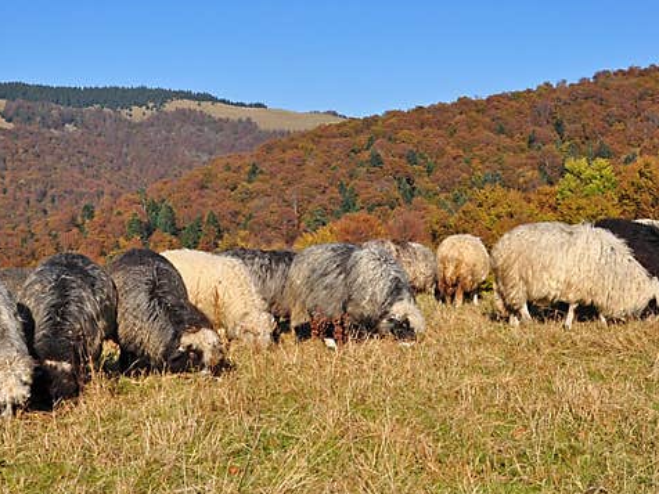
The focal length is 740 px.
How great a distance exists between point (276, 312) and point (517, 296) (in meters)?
4.87

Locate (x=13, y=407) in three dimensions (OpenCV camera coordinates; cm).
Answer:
(-363, 184, 840)

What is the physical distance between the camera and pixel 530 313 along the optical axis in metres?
15.6

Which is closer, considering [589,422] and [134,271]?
[589,422]

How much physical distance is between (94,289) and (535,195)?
4217cm

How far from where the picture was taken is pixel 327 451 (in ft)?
22.1

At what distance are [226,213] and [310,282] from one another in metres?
59.5

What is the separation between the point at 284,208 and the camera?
69965 mm

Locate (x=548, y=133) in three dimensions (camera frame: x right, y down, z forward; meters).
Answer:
(23.20, -12.11, 78.62)

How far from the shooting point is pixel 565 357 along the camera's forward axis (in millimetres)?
10856

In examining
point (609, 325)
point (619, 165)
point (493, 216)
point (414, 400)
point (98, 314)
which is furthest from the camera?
point (619, 165)

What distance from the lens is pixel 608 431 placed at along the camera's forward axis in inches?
285

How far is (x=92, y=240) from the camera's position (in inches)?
2972

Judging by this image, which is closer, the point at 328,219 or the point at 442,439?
the point at 442,439

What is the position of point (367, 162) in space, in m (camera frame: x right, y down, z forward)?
(4.04, -9.13, 78.99)

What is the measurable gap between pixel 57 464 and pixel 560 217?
3902 centimetres

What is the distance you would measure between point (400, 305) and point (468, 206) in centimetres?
3422

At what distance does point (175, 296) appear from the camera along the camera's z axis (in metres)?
11.2

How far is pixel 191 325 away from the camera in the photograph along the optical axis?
10.7 metres

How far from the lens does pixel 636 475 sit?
20.1ft

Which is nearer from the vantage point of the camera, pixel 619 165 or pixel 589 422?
pixel 589 422

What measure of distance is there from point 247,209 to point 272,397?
211 feet

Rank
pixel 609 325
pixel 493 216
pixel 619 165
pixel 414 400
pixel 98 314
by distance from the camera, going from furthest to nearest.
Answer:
1. pixel 619 165
2. pixel 493 216
3. pixel 609 325
4. pixel 98 314
5. pixel 414 400
